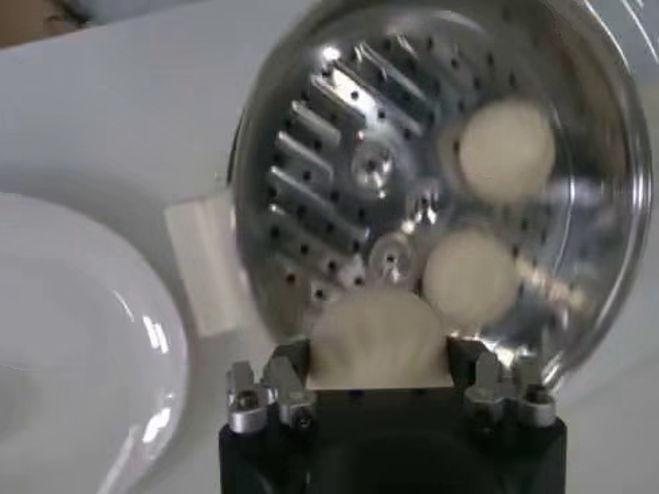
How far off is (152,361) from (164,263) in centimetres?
9.7

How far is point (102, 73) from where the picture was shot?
422 millimetres

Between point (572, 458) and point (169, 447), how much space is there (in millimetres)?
528

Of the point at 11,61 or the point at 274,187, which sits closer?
the point at 274,187

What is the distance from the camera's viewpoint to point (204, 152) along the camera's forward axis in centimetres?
44.7

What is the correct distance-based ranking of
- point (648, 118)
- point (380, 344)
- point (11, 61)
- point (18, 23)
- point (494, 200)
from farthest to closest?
1. point (18, 23)
2. point (648, 118)
3. point (11, 61)
4. point (494, 200)
5. point (380, 344)

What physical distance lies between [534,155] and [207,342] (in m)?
0.357

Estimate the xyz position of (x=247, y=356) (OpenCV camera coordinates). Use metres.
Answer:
(-0.086, 0.116, 0.477)

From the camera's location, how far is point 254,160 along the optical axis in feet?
1.024

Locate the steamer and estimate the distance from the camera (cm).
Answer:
(607, 202), 33.7 cm

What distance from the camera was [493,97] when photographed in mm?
352

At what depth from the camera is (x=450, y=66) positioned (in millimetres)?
340

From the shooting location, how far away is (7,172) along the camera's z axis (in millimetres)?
414

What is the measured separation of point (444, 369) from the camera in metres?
0.222

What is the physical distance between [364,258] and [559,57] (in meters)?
0.216

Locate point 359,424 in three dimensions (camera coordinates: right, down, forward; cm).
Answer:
(1.0, 5.8, 14.3)

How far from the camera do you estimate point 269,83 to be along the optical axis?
24.2 cm

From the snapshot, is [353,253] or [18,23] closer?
[353,253]
